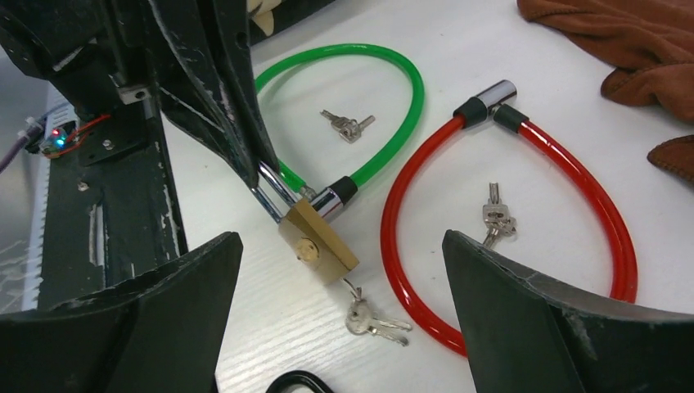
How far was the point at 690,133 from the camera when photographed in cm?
29.3

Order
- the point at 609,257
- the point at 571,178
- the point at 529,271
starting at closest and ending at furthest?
1. the point at 529,271
2. the point at 609,257
3. the point at 571,178

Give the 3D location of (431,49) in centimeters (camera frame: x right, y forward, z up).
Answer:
(10.1, 41.1, 17.3)

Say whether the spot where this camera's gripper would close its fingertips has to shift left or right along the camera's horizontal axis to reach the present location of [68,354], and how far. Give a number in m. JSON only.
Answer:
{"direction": "left", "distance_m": 0.043}

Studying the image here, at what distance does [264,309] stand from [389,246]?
0.102 metres

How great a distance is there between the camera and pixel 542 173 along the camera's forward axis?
289 mm

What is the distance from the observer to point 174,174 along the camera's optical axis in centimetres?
34.8

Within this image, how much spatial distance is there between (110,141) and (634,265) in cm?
47.6

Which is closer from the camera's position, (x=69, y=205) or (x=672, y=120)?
(x=672, y=120)

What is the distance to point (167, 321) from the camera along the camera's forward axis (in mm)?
88

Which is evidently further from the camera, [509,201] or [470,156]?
[470,156]

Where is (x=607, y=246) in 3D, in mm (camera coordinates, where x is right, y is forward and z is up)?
(184, 246, -34)

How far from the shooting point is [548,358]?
0.239ft

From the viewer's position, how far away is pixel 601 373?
2.36 inches

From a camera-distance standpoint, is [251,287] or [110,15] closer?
[110,15]

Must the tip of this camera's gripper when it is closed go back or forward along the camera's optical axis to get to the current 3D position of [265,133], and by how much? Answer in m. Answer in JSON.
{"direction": "forward", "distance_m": 0.060}

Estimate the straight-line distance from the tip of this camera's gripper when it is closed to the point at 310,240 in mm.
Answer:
64

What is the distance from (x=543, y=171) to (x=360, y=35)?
0.283 meters

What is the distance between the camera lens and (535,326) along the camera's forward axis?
7.7 centimetres

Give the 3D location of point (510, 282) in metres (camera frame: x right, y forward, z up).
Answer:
(0.042, 0.090, -0.022)

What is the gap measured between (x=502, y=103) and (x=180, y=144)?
1.065ft

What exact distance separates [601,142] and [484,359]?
0.279m

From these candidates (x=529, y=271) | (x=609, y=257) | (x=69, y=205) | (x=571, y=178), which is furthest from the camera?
(x=69, y=205)

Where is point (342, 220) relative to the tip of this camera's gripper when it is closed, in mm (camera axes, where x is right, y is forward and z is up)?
(-1, 139, -2)

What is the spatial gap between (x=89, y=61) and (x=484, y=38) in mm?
433

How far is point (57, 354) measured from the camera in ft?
0.180

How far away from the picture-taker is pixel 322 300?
9.90 inches
